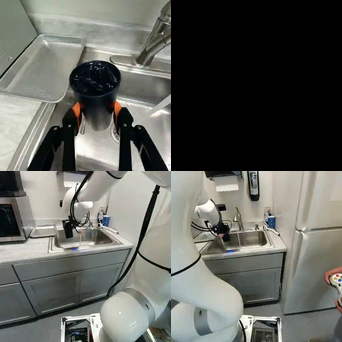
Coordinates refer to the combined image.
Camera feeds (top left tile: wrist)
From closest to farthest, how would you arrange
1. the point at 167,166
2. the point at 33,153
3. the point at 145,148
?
1. the point at 145,148
2. the point at 33,153
3. the point at 167,166

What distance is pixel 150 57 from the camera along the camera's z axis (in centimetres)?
26.9

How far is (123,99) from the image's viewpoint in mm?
454

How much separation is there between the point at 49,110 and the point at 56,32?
1.192ft

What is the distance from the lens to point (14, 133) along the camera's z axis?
0.802 feet

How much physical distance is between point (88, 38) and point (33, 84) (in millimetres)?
298

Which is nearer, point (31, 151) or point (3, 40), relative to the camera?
point (31, 151)

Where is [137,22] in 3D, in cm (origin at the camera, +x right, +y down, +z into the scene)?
(20.2, -24.5, 31.6)

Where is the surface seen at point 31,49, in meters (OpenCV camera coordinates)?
(-0.231, -0.157, 0.409)

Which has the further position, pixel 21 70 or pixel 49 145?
pixel 21 70

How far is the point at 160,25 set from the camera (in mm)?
205

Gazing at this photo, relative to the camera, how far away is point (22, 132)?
24.3 centimetres

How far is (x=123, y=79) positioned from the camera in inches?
14.49

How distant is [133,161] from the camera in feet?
1.070

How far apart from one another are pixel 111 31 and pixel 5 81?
0.434m

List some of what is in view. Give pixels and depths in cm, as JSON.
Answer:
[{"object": "stream", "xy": [169, 100], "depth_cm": 13.1}]

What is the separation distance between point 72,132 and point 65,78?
0.225 meters

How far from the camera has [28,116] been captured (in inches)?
10.39
